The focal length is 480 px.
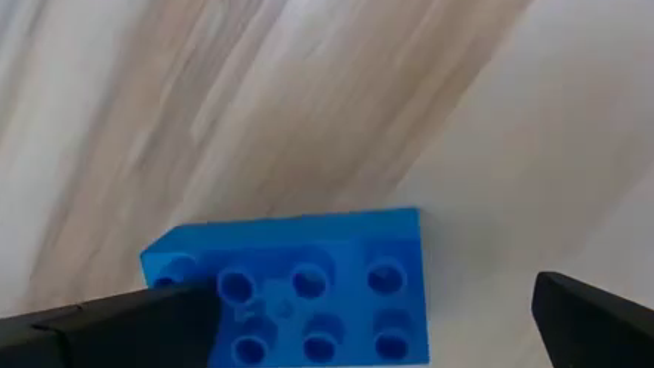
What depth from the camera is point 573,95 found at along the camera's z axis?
112 millimetres

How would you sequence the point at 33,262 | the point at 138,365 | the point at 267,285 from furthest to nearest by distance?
1. the point at 33,262
2. the point at 267,285
3. the point at 138,365

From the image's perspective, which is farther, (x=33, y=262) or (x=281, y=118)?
(x=33, y=262)

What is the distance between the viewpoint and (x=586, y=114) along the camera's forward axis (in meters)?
0.113

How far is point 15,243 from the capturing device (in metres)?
0.146

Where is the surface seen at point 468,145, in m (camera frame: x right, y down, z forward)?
(0.035, -0.009, 0.119)

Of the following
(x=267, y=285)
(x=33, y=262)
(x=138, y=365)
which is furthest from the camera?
(x=33, y=262)

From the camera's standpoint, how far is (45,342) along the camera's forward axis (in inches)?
2.35

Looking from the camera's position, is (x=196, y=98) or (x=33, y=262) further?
(x=33, y=262)

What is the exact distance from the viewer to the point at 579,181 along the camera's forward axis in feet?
0.384

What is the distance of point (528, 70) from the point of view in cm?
11.2

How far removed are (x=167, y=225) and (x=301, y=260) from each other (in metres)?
0.050

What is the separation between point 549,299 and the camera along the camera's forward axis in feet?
0.320

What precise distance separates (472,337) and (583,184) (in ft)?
0.168

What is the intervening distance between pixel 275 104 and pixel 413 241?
0.050 meters

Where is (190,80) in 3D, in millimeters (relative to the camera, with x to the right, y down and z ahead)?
(-35, -26, 125)

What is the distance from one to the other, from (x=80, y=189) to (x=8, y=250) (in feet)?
0.116

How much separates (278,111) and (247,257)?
3.9 cm

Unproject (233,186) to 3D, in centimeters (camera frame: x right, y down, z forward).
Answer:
(-2.6, 0.1, 13.1)

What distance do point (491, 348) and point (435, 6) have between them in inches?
3.63

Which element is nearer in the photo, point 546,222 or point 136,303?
point 136,303

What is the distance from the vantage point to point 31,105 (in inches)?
5.23

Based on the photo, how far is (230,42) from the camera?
0.121 meters
